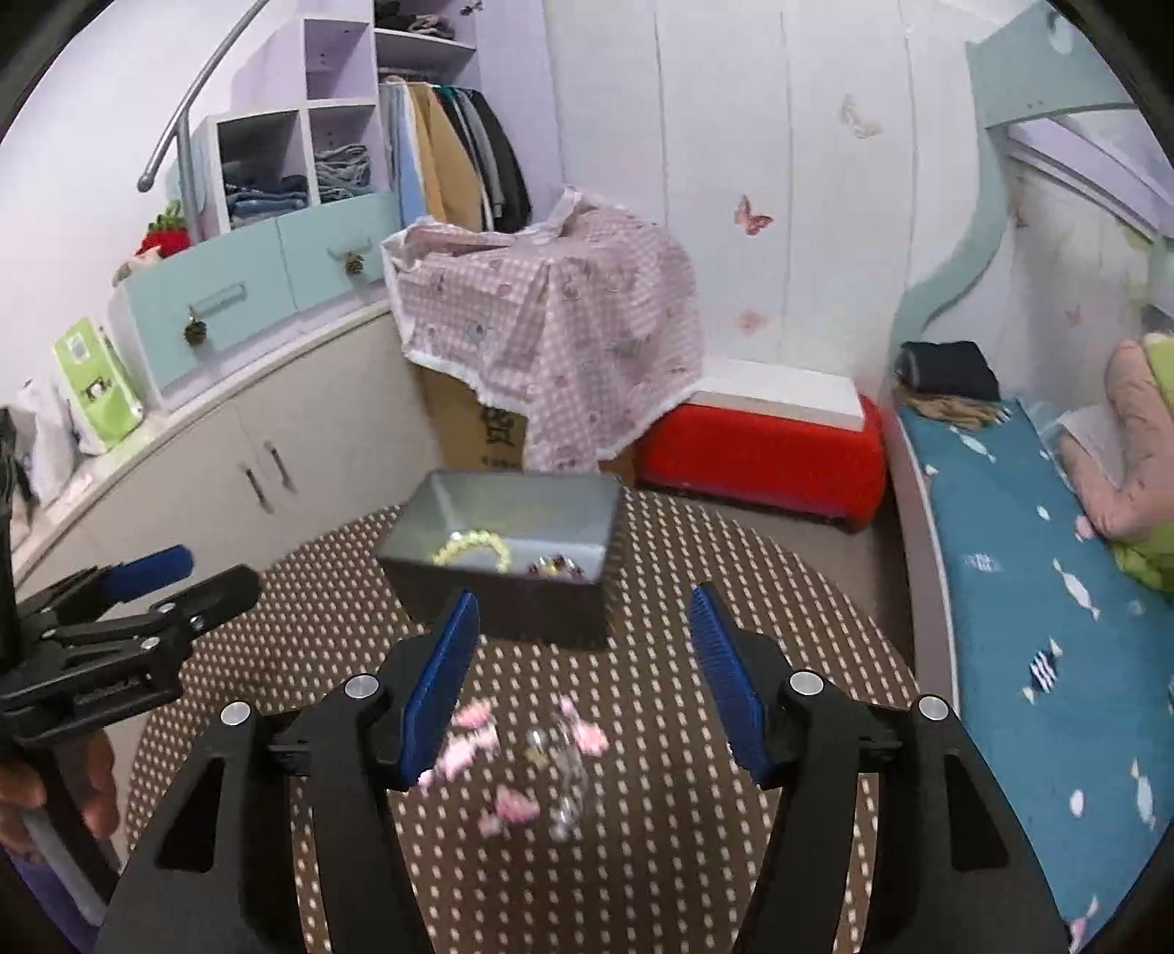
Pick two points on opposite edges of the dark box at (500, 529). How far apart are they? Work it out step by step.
Physical size ~ 11.4 cm
Endpoints: (487, 635), (508, 472)
Size in pixels = sqrt((508 - 487)**2 + (635 - 472)**2) = 164 px
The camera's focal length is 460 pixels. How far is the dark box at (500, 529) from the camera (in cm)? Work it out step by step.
Depth = focal length * physical size / size in pixels = 460 * 11.4 / 164 = 32.0 cm
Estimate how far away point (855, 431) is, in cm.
110.4
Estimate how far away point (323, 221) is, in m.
0.808
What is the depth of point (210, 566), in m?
0.663
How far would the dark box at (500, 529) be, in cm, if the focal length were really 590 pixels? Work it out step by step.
Depth = focal length * physical size / size in pixels = 590 * 11.4 / 164 = 41.0 cm
